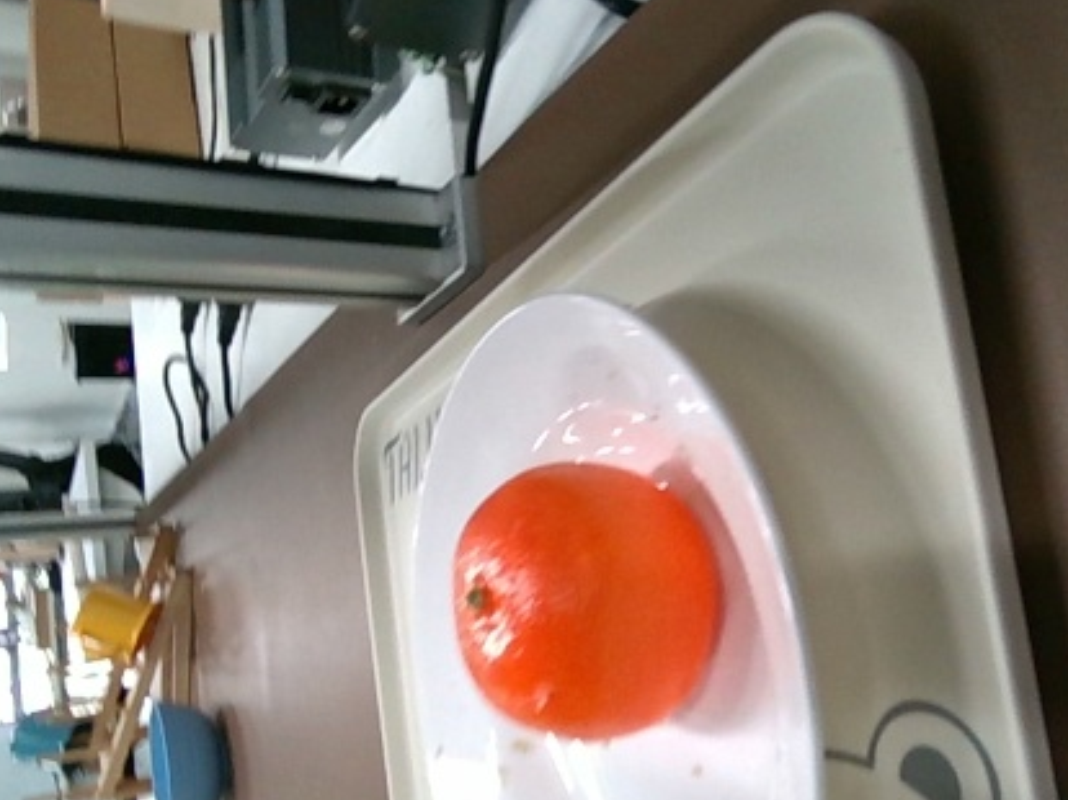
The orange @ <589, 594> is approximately 2.8 in in width.
